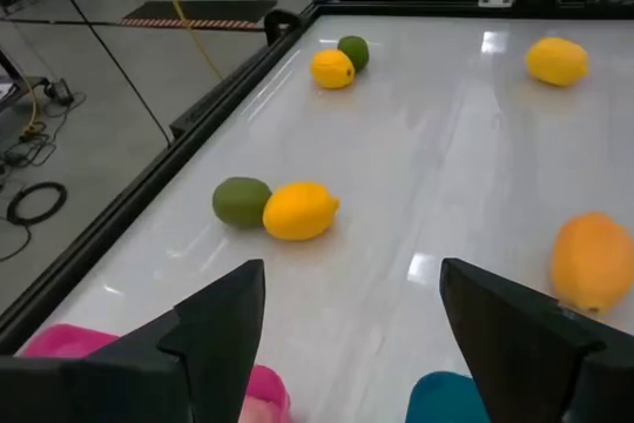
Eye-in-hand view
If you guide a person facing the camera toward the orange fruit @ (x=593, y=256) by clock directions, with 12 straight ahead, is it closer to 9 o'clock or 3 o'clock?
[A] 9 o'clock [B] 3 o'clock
A
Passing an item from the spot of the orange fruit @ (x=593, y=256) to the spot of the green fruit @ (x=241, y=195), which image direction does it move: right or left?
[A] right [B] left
B
